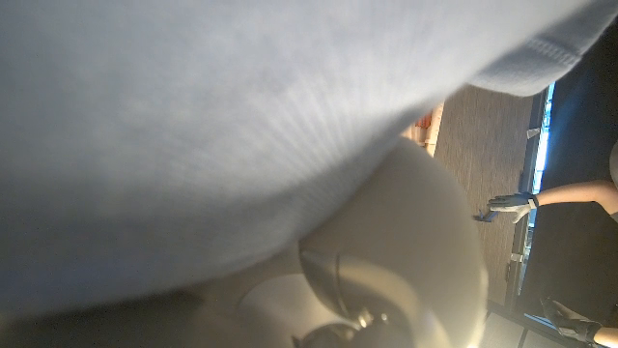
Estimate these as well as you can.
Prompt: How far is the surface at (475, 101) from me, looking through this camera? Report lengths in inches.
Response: around 72.5 inches

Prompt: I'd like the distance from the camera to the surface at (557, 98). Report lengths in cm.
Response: around 147.2 centimetres

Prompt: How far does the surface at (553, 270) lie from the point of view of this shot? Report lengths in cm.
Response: around 155.6 centimetres

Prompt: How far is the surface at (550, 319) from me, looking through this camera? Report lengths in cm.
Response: around 157.7 centimetres

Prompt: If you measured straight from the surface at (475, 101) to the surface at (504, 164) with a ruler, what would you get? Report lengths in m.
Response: around 0.546 metres

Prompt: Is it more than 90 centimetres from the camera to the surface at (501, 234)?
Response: yes

